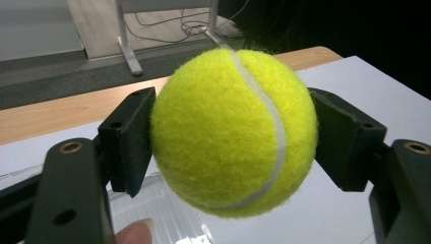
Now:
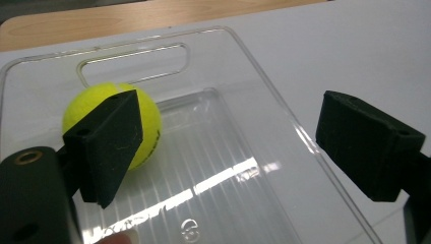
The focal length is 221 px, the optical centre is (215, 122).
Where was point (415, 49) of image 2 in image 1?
hidden
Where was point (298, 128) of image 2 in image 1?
hidden
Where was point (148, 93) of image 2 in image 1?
hidden
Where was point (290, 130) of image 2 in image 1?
hidden
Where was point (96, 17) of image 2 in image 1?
[64, 107]
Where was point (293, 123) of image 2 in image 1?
hidden
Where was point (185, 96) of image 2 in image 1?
hidden
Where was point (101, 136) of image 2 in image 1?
on the gripper
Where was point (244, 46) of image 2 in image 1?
hidden
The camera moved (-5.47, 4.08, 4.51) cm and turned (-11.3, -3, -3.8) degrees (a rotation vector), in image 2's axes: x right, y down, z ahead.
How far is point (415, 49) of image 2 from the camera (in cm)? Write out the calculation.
Match in image 1: hidden, so can't triangulate
Estimated depth ≈ 33.6 cm
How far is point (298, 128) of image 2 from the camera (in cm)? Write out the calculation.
Match in image 1: hidden, so can't triangulate
Estimated depth ≈ 22.6 cm
